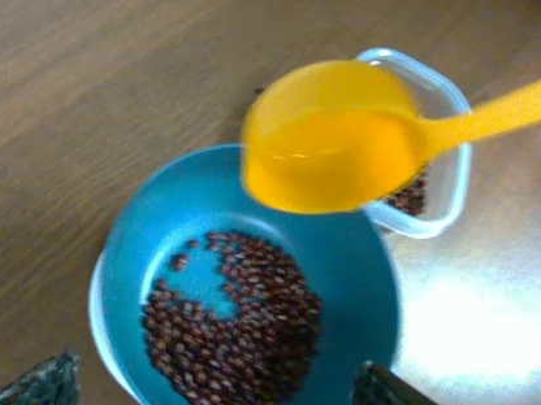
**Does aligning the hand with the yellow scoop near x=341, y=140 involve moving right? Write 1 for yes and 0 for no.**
1

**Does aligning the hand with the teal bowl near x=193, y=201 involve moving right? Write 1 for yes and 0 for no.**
0

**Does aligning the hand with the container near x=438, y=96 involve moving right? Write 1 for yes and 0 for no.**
1

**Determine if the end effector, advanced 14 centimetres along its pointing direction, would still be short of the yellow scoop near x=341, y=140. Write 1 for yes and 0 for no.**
0

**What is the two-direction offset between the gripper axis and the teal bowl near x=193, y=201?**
left 1.8 centimetres, down 2.9 centimetres

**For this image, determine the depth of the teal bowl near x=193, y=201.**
27.4 centimetres

